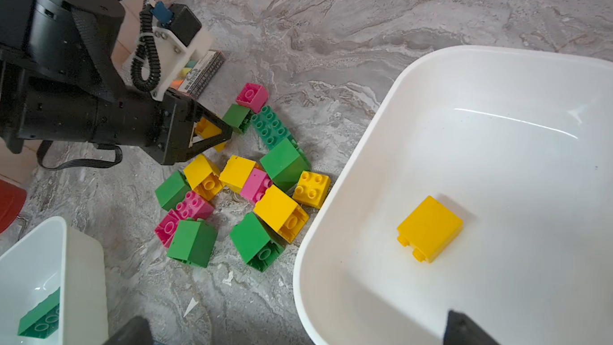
[request] Counting pixel rows from the top of the image, which of the wedged pink brick at (257, 183) or the bright green square brick at (259, 247) has the higher row index?
[reply] The bright green square brick
[request] If the photo is trimmed a little at a time from the bottom, which of the bright green square brick at (259, 247) or the wedged pink brick at (257, 183) gets cut off first?
[reply] The bright green square brick
